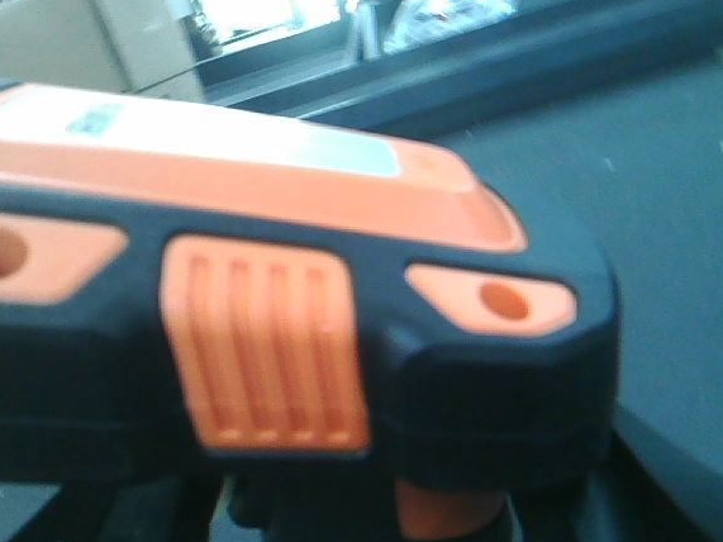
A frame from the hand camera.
estimated depth of the spot at pixel (x=228, y=443) - 7.0 centimeters
lens-to-spot at pixel (x=82, y=76) distance - 76.4 centimeters
sensor-to-spot at pixel (x=9, y=90) distance - 8.7 centimeters
the spot at pixel (x=61, y=33) distance from viewpoint - 73.6 centimeters
the spot at pixel (x=494, y=201) z-depth - 8.6 centimeters
the spot at pixel (x=305, y=228) depth from viewpoint - 7.0 centimeters
distance from camera to the spot at pixel (x=718, y=67) - 67.9 centimeters
